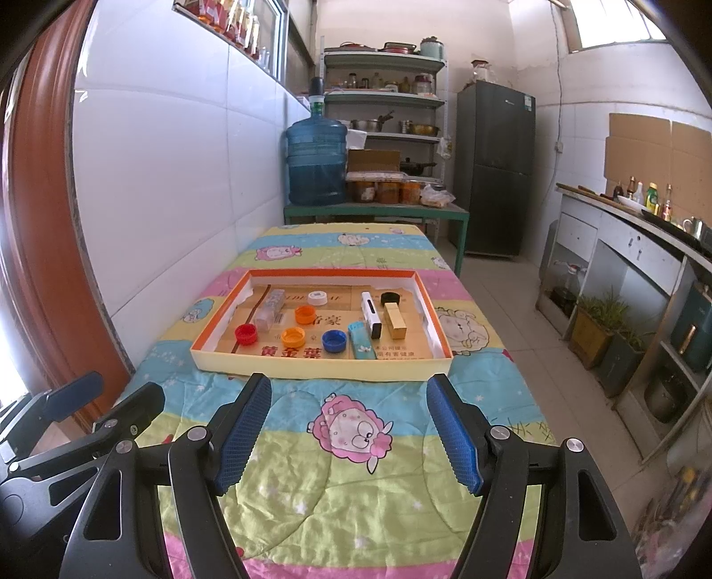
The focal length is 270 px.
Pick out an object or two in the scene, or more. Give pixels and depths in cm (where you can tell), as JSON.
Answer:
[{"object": "white-and-black stick", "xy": [370, 314], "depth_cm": 36.1}, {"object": "gold block", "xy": [395, 322], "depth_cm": 35.9}, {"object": "red cap", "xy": [246, 334], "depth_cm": 35.2}, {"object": "white cap", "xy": [317, 297], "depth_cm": 42.1}, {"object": "clear box", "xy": [269, 308]}, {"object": "black cap", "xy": [388, 298], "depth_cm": 42.3}]

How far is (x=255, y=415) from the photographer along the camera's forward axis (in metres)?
0.092

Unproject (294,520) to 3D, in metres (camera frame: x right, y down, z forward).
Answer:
(-0.043, 0.165, 0.159)

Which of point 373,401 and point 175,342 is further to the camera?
point 175,342

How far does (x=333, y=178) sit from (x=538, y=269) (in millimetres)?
1859

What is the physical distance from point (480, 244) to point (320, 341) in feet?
6.891

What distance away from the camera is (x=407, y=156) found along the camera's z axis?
2.119 meters

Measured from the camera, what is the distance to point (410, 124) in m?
1.878

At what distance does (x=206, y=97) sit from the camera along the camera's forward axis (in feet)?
1.285

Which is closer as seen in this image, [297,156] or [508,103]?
[297,156]

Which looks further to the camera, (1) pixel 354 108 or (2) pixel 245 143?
(1) pixel 354 108

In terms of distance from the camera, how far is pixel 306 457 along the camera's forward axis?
212 millimetres

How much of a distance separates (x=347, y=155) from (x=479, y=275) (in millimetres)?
1255

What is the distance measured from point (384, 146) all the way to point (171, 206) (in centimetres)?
216.0

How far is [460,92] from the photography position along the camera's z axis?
1.638 m

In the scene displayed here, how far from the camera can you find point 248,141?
2.143ft

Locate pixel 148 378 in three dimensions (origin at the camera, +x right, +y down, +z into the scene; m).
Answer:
(-0.258, 0.094, 0.273)

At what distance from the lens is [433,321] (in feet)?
1.171
